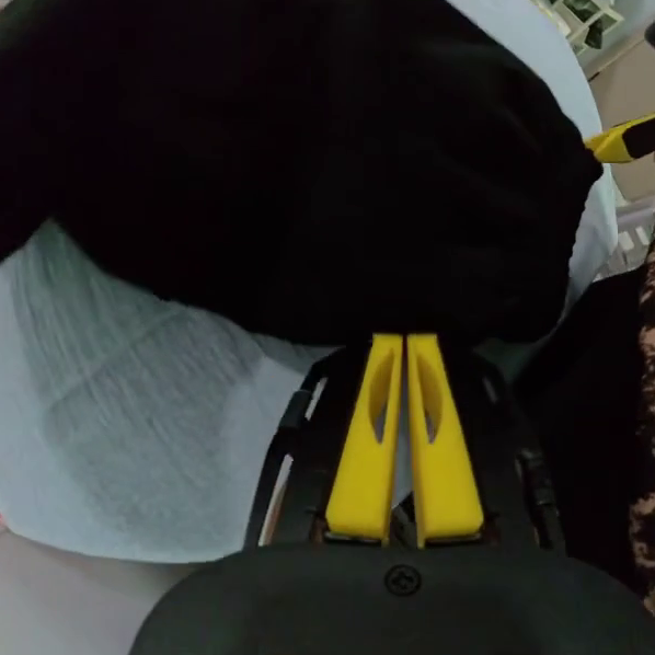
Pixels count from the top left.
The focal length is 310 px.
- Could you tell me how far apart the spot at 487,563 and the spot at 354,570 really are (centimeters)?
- 2.4 centimeters.
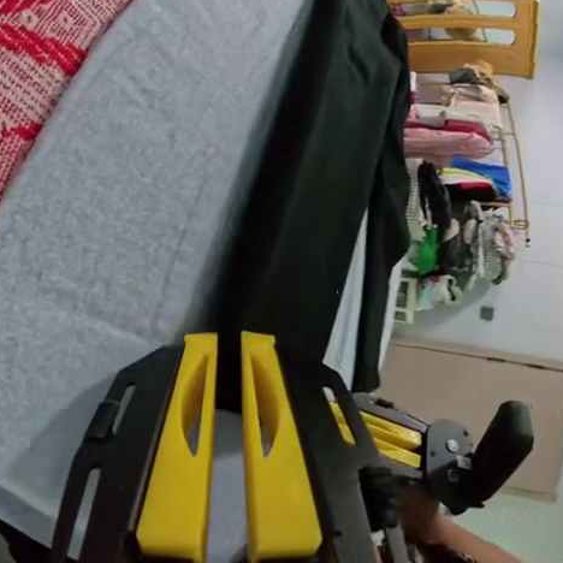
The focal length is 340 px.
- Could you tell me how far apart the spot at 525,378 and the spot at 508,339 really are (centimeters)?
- 34.4 centimeters.
